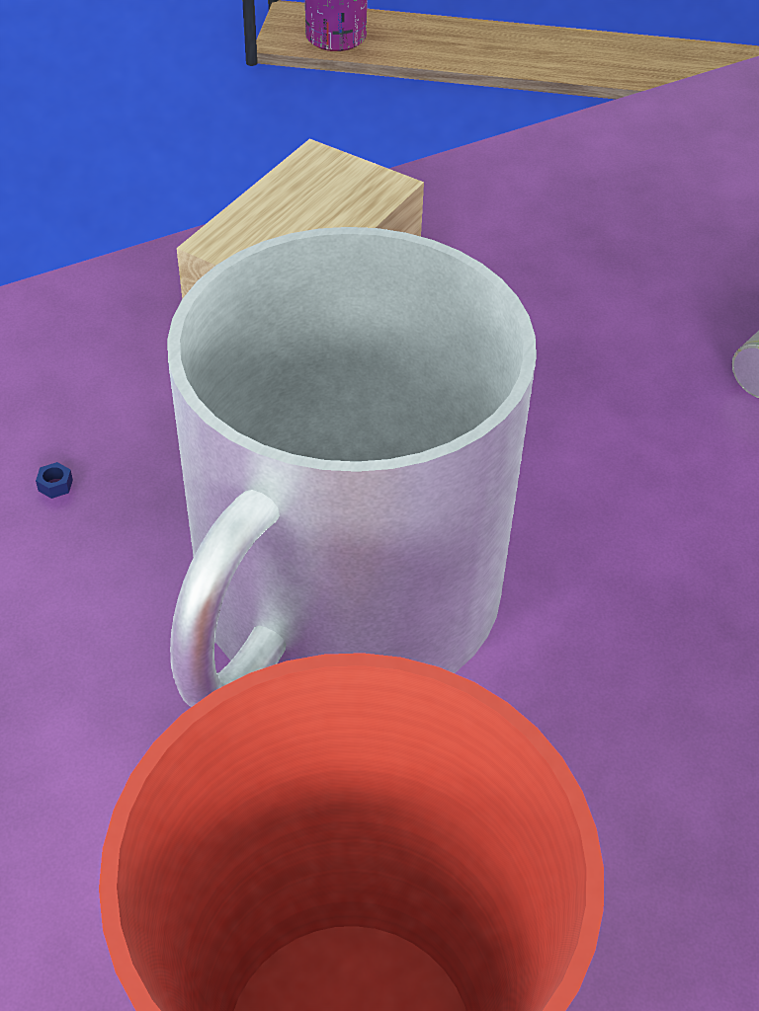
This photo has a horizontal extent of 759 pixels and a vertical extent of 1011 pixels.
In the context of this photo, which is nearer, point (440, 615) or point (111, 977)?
point (111, 977)

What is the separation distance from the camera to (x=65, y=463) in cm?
41.8

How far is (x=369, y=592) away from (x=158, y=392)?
0.149 meters

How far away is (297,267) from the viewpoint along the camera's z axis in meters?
0.352

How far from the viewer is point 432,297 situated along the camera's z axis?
356 millimetres

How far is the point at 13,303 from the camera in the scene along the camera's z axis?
469 millimetres

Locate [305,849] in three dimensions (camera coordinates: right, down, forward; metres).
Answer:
(-0.016, 0.076, 0.291)

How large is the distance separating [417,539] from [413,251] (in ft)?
0.273

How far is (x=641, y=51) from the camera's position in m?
1.920

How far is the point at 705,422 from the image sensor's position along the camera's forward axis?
0.437 metres

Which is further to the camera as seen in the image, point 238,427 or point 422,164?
point 422,164

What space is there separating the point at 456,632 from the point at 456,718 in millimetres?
94

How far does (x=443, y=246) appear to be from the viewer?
0.345m

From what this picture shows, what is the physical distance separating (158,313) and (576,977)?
0.310 metres

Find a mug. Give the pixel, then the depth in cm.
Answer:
(345,390), 38.9 cm

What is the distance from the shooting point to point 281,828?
11.15 inches

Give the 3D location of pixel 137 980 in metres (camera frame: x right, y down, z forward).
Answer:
(-0.039, 0.077, 0.214)

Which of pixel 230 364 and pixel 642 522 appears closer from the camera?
pixel 230 364
